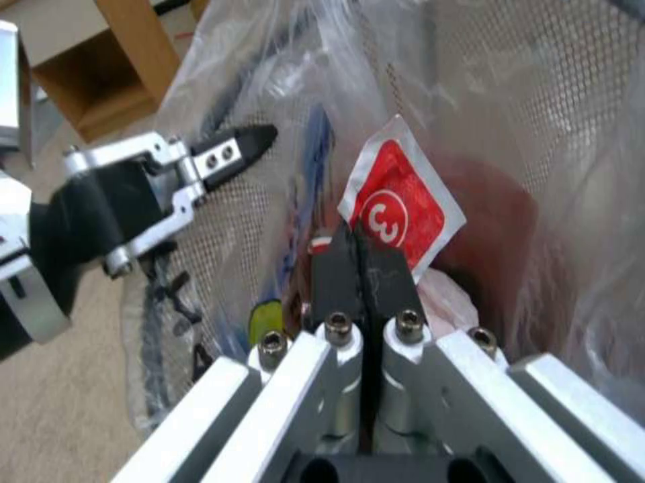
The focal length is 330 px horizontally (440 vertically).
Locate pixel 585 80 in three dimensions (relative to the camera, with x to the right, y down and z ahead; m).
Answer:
(0.121, -0.057, 0.151)

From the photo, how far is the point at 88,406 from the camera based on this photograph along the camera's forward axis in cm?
68.8

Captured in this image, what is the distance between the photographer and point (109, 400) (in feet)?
2.234

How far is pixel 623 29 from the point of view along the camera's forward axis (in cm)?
13.6

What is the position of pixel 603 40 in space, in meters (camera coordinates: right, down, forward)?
(0.121, -0.066, 0.142)

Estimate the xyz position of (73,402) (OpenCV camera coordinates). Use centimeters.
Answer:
(-53.9, 26.0, 70.3)

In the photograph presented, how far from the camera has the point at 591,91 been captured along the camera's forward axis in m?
0.152

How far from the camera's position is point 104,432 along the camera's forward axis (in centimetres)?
64.7

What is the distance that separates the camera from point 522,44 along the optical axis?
16.1 cm

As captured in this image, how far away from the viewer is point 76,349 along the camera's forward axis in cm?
74.4

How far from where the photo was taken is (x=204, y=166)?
0.176 m

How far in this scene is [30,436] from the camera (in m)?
0.692

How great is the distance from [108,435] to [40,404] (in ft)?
0.706
